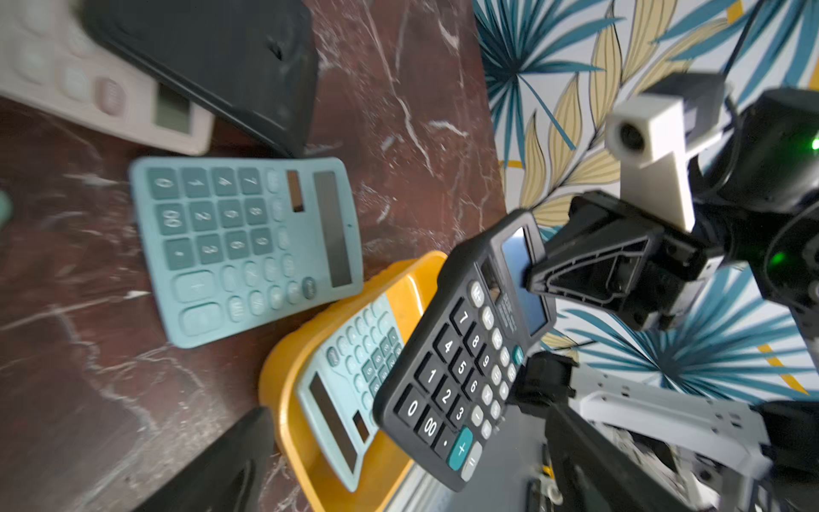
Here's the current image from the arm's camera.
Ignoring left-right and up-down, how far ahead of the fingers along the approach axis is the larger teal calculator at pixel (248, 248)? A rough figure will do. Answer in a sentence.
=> Only counting the approach direction, the larger teal calculator at pixel (248, 248) is forward of the fingertip plane by 13 centimetres.
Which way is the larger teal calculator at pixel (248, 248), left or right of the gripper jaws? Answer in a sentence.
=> Horizontally, the larger teal calculator at pixel (248, 248) is offset from the gripper to the left.
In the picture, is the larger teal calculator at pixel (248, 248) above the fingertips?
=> Yes.
